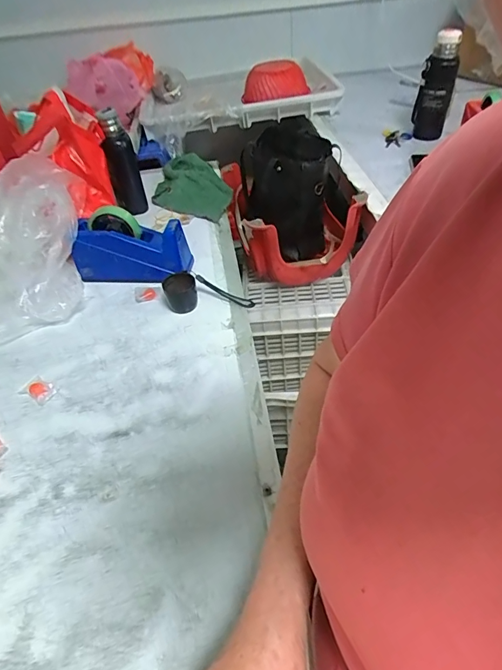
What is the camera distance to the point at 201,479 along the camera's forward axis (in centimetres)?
47.3

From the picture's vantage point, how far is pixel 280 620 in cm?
27.7

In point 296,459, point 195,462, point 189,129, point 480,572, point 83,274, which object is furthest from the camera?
point 189,129

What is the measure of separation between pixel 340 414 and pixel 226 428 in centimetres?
29.6

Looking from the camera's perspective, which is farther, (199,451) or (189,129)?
(189,129)

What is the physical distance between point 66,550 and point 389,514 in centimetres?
36.8

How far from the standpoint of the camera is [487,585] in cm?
17.2

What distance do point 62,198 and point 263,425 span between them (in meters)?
0.500

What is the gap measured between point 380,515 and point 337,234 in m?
0.884

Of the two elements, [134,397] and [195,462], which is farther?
[134,397]

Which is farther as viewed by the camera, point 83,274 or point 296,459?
point 83,274

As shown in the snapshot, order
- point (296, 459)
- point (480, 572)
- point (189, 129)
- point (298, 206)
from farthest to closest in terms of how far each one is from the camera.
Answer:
1. point (189, 129)
2. point (298, 206)
3. point (296, 459)
4. point (480, 572)

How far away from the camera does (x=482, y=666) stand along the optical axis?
0.169 meters

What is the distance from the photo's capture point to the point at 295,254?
93.2 cm

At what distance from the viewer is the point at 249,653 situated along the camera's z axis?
26.7 cm

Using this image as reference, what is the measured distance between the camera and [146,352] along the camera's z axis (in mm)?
623

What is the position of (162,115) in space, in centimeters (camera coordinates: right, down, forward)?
(-25.4, -62.7, 116.3)

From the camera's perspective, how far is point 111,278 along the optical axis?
0.751m

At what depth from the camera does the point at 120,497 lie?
46.2 cm

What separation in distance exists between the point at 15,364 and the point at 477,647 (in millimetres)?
655

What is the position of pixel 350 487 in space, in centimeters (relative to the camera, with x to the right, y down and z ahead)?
(5.7, 8.8, 23.3)

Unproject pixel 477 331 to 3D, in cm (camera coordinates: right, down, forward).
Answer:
(10.2, -0.2, 18.2)

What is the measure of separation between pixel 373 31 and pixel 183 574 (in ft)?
5.503
